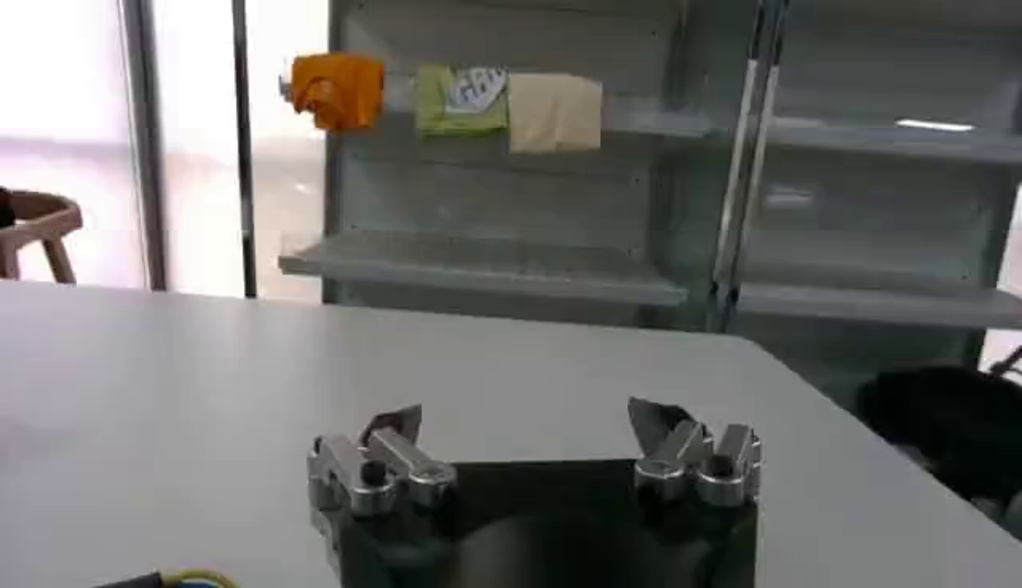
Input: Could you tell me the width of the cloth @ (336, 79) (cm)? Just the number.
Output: 18.9
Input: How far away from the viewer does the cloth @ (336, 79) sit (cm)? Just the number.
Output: 105.9
